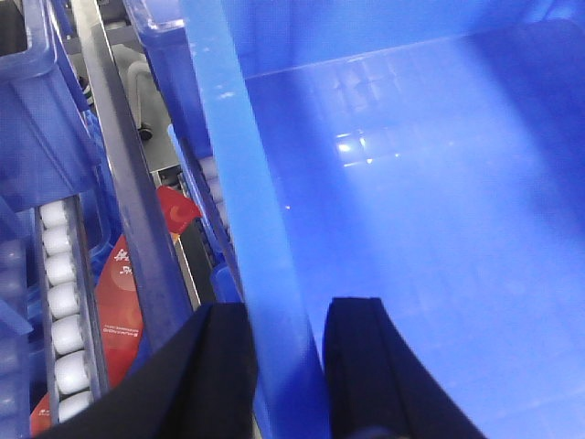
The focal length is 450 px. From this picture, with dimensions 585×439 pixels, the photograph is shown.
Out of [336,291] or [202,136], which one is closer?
[336,291]

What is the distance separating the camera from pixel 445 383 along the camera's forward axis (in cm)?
25.1

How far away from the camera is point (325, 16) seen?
0.335 m

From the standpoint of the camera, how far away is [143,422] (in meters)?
0.068

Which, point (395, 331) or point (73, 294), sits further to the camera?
point (73, 294)

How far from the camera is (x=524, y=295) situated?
10.81 inches

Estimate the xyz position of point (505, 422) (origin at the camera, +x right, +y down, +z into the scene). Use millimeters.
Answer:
(120, 119, 244)

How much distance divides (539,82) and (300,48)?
19.0cm

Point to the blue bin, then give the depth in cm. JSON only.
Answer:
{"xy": [412, 183], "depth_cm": 31.3}

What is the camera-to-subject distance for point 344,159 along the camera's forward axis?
32.4 cm

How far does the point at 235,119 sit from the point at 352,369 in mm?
94

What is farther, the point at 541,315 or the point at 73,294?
the point at 73,294

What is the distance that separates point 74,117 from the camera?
0.427 m

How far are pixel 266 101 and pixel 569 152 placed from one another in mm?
225

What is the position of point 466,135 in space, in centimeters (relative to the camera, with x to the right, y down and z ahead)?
(13.3, -4.6, 32.6)

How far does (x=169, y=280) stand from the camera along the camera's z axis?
0.396 meters

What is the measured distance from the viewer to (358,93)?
344 millimetres

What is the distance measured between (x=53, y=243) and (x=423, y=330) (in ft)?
1.218
